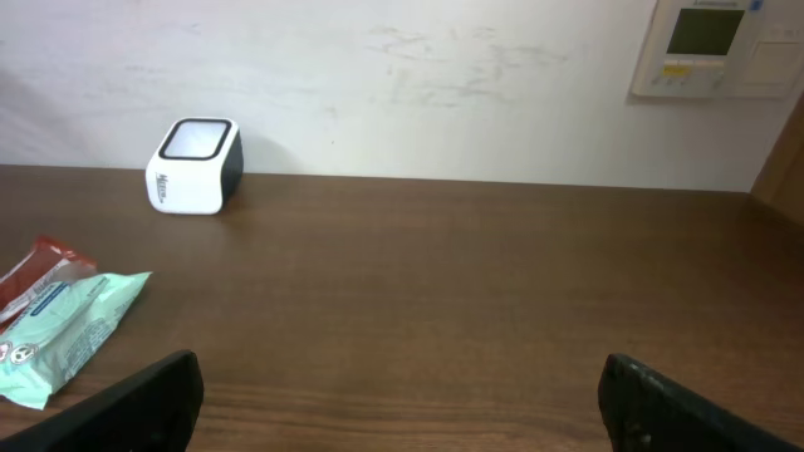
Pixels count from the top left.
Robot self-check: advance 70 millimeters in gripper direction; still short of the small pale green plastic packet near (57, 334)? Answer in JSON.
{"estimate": true}
